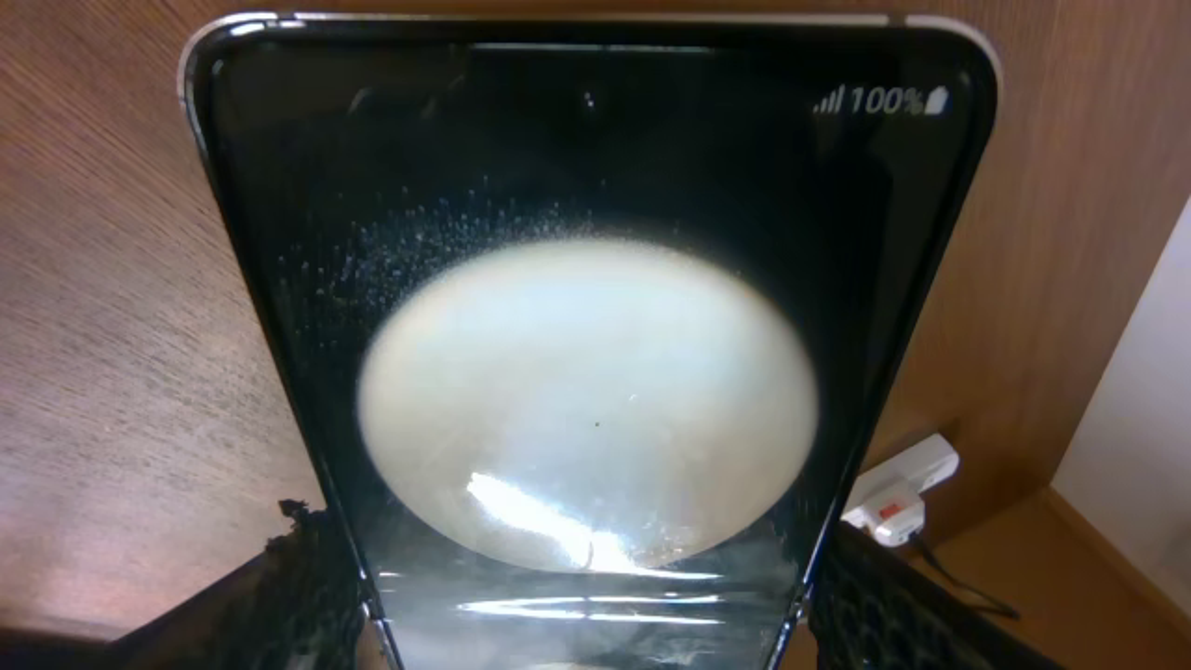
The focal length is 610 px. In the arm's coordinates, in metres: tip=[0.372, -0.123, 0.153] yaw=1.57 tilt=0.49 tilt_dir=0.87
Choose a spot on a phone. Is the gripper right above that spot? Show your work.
Phone: pixel (754, 142)
Where the gripper would land: (590, 550)
Offset right in the image ≈ 0.019 m
Offset up in the image ≈ 0.063 m
Image right, in the arm's axes = (cos(yaw), sin(yaw)) = (cos(1.57), sin(1.57)) = (0.001, 1.000)
Image up, in the arm's axes = (-sin(yaw), cos(yaw)) = (-1.000, 0.001)
Move = offset right · image right + offset up · image up = 0.019 · (0.001, 1.000) + 0.063 · (-1.000, 0.001) = (-0.063, 0.019) m
New position = tip + move = (0.372, -0.123) + (-0.063, 0.019) = (0.309, -0.104) m
Distance to move = √((-0.063)² + 0.019²) = 0.066 m
Lined up (within 0.02 m)? 0.066 ≥ 0.02, so no
